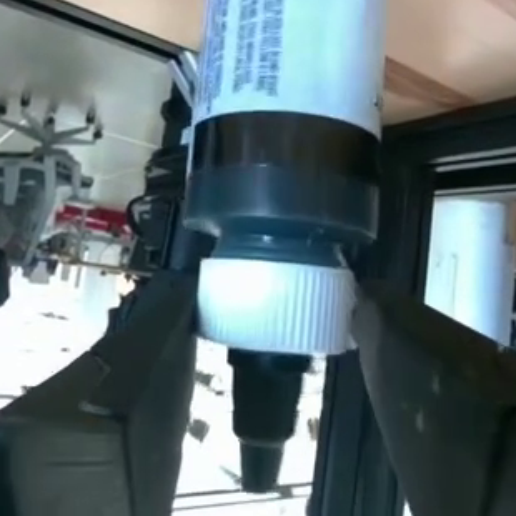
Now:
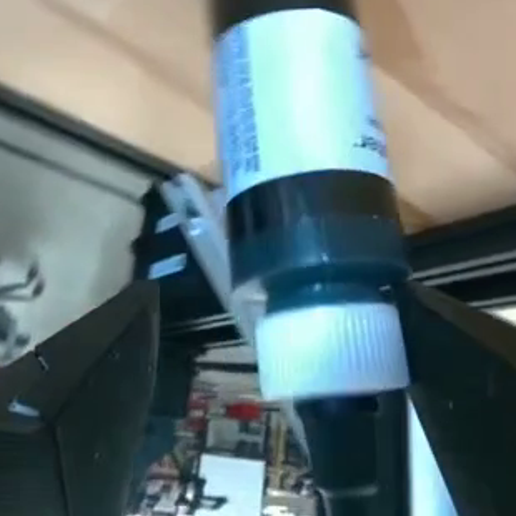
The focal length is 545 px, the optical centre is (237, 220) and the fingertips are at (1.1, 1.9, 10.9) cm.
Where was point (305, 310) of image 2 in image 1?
[248, 262]
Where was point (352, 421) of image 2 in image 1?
[280, 380]
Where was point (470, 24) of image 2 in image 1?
out of view
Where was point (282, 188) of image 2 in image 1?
[244, 125]
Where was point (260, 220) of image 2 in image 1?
[219, 154]
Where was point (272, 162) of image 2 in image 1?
[240, 92]
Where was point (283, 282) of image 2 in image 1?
[233, 226]
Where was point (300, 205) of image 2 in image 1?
[259, 148]
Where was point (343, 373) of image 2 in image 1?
[283, 336]
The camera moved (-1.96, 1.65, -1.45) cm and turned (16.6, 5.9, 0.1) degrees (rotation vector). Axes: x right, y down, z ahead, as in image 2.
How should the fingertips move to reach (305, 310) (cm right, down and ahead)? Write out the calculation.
Same point in image 1: (248, 262)
Lens distortion: small
Without the rotation = (248, 262) rotated by (-16.6, -5.9, -0.1) degrees = (190, 430)
Shift in y = 430 - 310 = 120 px
Pixels from centre = 430 - 220 = 210 px
Depth = (focal length * move down - pixels from centre * move ahead) / shift = (545 * 1.65 - 210 * (-1.45)) / 120 = (899.25 - (-304.5)) / 120 = 1203.75 / 120 = 10.0 cm
Right of the camera = (x - centre x) * depth / focal length = (305 - 237) * 10.0 / 545 = 1.2 cm
Down from the camera = (y - centre y) * depth / focal length = (310 - 220) * 10.0 / 545 = 1.7 cm
Offset = (right, down, depth) - fingertips = (1.2, 1.7, 10.0) - (1.1, 1.9, 10.9) = (0.1, -0.2, -0.9) cm
If I closed now, would that point be between the fingertips? yes
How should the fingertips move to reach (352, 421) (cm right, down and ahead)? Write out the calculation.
Same point in image 1: (280, 380)
Lens distortion: small
Without the rotation = (280, 380) rotated by (-16.6, -5.9, -0.1) degrees = (226, 573)
Shift in y = 573 - 421 = 152 px
Pixels from centre = 573 - 220 = 353 px
Depth = (focal length * move down - pixels from centre * move ahead) / shift = (545 * 1.65 - 353 * (-1.45)) / 152 = (899.25 - (-511.85)) / 152 = 1411.1 / 152 = 9.3 cm
Right of the camera = (x - centre x) * depth / focal length = (352 - 237) * 9.3 / 545 = 2.0 cm
Down from the camera = (y - centre y) * depth / focal length = (421 - 220) * 9.3 / 545 = 3.4 cm
Offset = (right, down, depth) - fingertips = (2.0, 3.4, 9.3) - (1.1, 1.9, 10.9) = (0.9, 1.5, -1.6) cm
If I closed now, would that point be between the fingertips? yes
